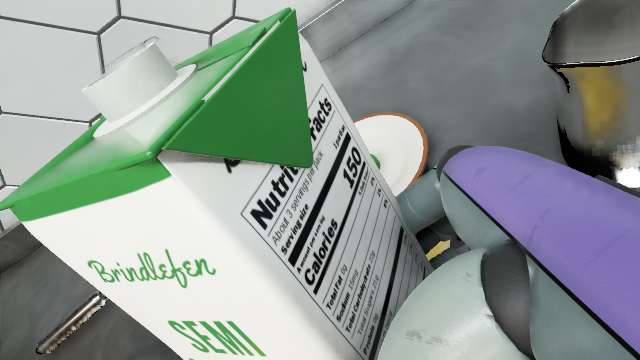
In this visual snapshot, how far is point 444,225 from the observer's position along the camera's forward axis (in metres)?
0.16

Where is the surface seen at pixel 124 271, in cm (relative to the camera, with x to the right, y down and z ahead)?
(-4.9, 2.3, 10.4)

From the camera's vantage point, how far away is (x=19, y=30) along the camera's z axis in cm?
53.6

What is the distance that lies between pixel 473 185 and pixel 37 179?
10.8 centimetres

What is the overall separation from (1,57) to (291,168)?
0.64m

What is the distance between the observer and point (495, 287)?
2.99 inches

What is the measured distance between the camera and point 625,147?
0.851ft

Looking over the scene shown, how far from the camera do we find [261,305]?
0.305 feet

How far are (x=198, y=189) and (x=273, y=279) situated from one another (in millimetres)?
26

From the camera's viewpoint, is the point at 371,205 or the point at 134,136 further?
the point at 371,205

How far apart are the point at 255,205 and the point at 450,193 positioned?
52 millimetres

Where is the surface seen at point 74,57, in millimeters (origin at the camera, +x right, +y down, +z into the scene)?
(-337, -168, 570)

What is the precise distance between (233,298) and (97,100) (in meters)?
0.06

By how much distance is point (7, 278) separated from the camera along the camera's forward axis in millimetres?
764

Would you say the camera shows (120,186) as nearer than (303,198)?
Yes

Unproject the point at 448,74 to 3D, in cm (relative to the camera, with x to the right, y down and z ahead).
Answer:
(14.0, -11.5, 45.3)

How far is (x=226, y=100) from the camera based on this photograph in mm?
85

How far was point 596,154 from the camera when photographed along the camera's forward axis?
27.6 centimetres

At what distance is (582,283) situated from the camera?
0.06 meters

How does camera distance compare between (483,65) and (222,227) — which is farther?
(483,65)

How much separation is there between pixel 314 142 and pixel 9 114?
68.1 centimetres

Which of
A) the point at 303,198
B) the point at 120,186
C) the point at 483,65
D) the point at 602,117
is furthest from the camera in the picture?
the point at 483,65

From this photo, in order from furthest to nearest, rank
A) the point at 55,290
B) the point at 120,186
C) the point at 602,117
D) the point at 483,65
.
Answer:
the point at 55,290, the point at 483,65, the point at 602,117, the point at 120,186
